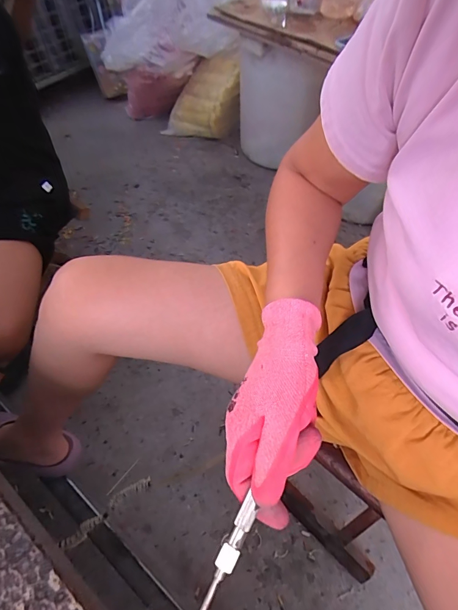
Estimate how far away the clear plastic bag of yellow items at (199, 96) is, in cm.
140.0
